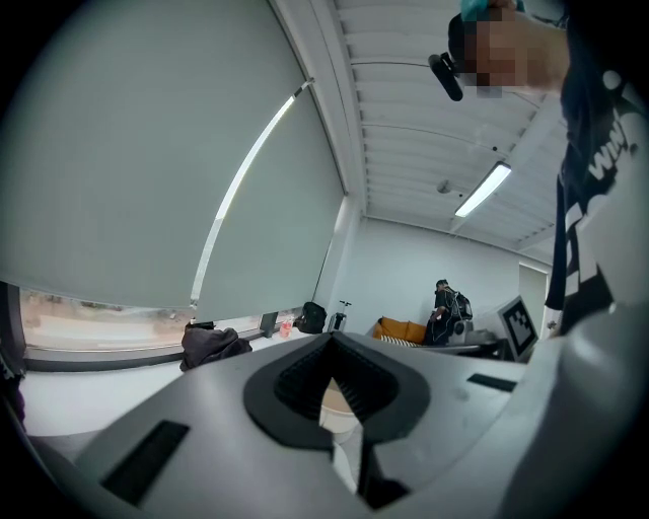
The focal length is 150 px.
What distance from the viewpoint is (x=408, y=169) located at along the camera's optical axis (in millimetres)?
1926

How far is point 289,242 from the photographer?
1297 millimetres

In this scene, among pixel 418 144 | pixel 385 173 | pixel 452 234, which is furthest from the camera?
pixel 452 234

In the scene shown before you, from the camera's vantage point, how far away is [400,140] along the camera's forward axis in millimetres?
1526

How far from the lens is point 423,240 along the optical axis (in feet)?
9.696

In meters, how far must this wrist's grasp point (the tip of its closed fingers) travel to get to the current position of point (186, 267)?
0.742

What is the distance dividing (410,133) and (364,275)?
2456mm

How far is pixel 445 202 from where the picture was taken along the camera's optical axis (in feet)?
7.293

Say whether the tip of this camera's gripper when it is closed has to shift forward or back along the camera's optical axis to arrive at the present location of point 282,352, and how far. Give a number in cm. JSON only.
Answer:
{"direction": "back", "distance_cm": 3.2}

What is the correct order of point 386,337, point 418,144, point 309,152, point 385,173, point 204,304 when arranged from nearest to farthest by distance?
point 204,304 → point 309,152 → point 418,144 → point 385,173 → point 386,337

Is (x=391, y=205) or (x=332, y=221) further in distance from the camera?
(x=391, y=205)

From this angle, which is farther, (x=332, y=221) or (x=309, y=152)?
(x=332, y=221)

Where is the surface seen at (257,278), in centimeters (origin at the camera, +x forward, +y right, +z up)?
(99.2, -47.6, -13.7)

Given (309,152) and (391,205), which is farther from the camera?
(391,205)

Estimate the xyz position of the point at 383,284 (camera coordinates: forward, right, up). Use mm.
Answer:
(2910, 1128, -516)

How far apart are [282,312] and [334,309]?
3.715ft

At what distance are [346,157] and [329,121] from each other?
0.606 metres

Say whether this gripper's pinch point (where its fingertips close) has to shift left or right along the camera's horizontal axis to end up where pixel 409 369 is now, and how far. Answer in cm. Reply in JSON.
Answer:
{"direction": "right", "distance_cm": 2.9}

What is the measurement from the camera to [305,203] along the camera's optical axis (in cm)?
141.3

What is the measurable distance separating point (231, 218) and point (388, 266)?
2885 millimetres

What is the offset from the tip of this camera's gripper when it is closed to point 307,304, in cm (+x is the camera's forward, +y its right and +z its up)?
(180.0, -25.1, -54.1)

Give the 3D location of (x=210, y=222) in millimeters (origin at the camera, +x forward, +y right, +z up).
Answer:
(606, -541, 167)

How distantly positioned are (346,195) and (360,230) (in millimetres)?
970

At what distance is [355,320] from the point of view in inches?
112.17

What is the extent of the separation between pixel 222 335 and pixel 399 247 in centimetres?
318.4

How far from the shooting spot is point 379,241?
3133mm

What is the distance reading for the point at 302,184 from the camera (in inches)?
50.34
